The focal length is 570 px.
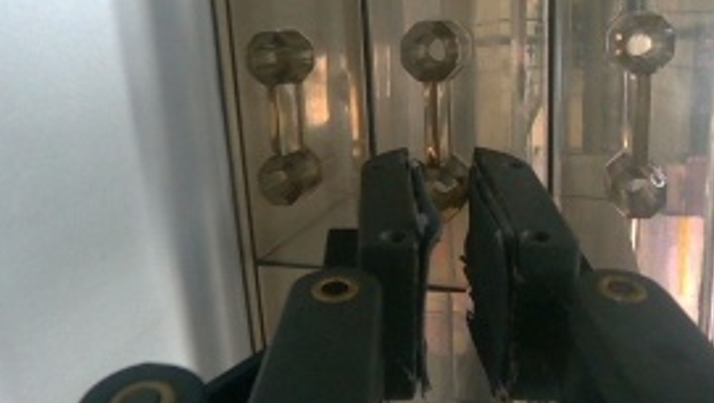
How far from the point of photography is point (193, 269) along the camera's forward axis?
0.129m

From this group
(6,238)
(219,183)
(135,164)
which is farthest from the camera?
(219,183)

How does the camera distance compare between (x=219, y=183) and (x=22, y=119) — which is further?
(x=219, y=183)

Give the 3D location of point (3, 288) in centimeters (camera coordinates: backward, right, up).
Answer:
(-9.0, -5.3, -1.3)

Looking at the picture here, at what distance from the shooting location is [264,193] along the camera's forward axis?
127mm

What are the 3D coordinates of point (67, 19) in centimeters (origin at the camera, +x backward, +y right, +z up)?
(-9.4, -4.7, 3.0)

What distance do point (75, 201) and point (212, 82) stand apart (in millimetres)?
43

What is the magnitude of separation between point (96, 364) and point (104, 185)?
3.2cm

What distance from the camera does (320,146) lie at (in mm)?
113

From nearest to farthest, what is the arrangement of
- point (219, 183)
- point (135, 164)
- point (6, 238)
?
point (6, 238) → point (135, 164) → point (219, 183)

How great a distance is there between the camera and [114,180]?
10.7cm

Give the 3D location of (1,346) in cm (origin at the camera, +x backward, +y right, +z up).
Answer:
(-9.0, -5.3, -2.2)

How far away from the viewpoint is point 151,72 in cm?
11.2

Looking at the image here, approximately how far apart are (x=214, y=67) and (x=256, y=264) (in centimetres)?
4.6

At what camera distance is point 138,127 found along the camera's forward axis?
0.364ft

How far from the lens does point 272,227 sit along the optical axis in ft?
0.409

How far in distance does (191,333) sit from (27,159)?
55 mm

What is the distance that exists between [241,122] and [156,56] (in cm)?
2.5

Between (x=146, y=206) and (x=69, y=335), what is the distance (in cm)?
2.7

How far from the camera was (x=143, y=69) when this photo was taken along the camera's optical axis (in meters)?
0.110

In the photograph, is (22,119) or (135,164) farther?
(135,164)

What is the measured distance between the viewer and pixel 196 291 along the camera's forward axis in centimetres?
13.1

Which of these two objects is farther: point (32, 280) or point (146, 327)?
point (146, 327)
